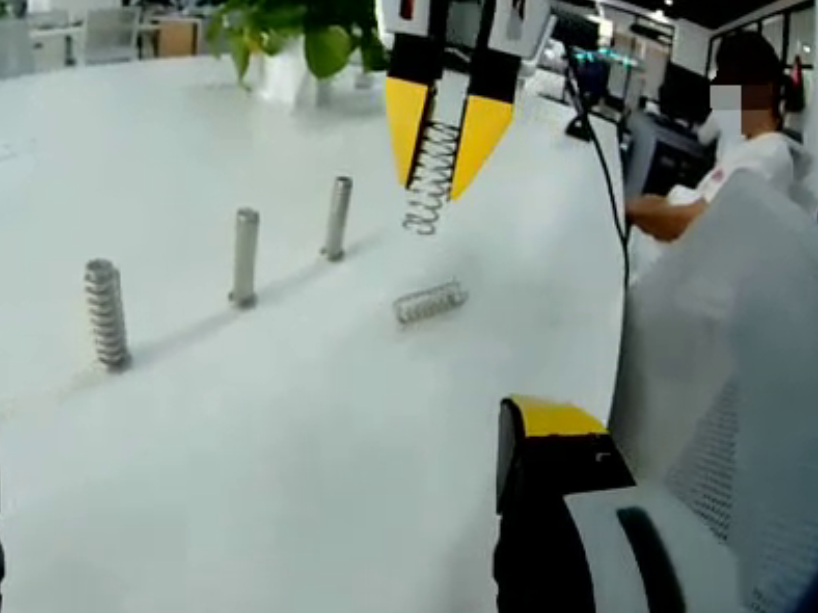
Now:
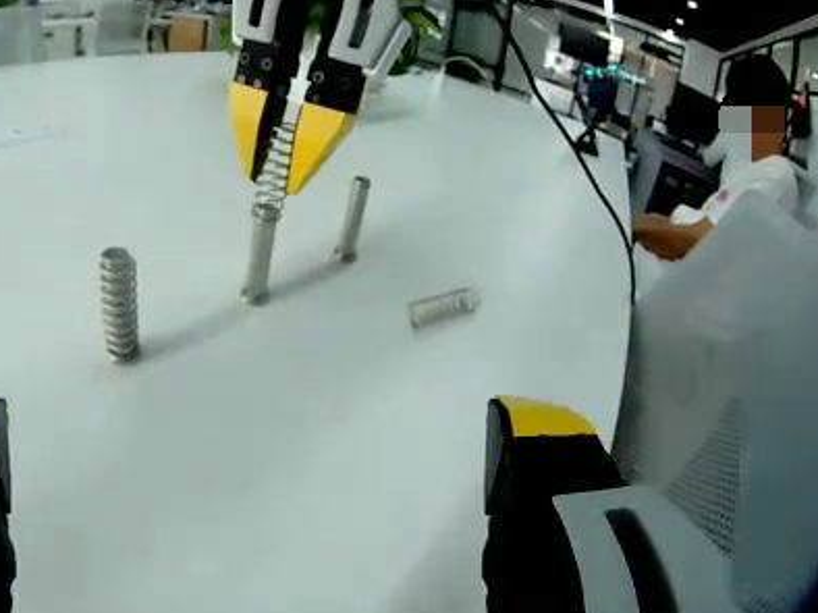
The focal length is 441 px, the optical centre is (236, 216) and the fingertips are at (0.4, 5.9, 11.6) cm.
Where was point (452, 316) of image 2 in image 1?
[440, 310]
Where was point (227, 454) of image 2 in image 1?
[215, 455]
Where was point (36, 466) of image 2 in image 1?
[29, 475]
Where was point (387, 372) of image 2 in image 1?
[376, 371]
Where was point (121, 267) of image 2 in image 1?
[106, 277]
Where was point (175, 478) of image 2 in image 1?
[164, 480]
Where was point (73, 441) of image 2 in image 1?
[65, 448]
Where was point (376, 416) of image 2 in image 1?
[364, 414]
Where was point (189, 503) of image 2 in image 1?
[179, 504]
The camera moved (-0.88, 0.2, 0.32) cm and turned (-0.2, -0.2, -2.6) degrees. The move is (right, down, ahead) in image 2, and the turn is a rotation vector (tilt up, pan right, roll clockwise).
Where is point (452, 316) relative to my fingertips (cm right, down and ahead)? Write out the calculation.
Same point in image 1: (440, 310)
Lens distortion: too large to triangulate
Depth ≈ 24.6 cm
Right of the camera ≈ 13.4 cm
Down from the camera ≈ 6.2 cm
Offset = (right, down, depth) − fingertips = (13.4, 6.2, 24.6) − (0.4, 5.9, 11.6) = (13.0, 0.3, 13.0) cm
Would closing now pinch that exact spot? no
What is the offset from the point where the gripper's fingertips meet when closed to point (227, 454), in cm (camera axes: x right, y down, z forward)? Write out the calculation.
Same point in image 1: (215, 455)
Lens distortion: too large to triangulate
Depth ≈ 15.8 cm
Right of the camera ≈ -0.4 cm
Down from the camera ≈ 9.5 cm
Offset = (right, down, depth) − fingertips = (-0.4, 9.5, 15.8) − (0.4, 5.9, 11.6) = (-0.8, 3.6, 4.2) cm
Would closing now pinch that exact spot? no
